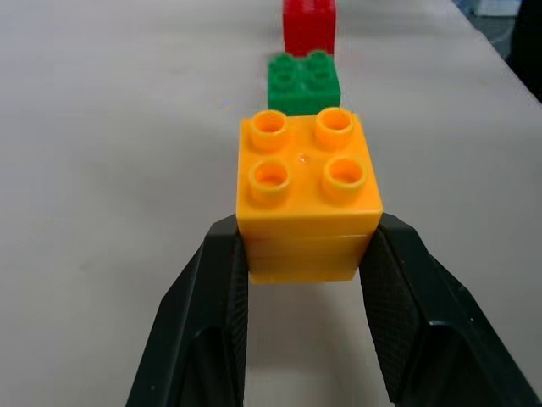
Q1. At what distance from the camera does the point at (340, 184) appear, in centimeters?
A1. 7.2 cm from the camera.

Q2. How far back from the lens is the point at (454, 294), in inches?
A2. The camera is 2.4 in from the point at (454, 294).

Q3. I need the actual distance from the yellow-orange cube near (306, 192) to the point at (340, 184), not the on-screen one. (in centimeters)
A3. 0.9 cm or so.

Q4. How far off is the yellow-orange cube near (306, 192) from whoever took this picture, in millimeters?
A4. 78 mm.

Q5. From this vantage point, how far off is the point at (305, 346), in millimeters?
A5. The depth is 92 mm.

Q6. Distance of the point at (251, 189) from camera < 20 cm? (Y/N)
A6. Y.

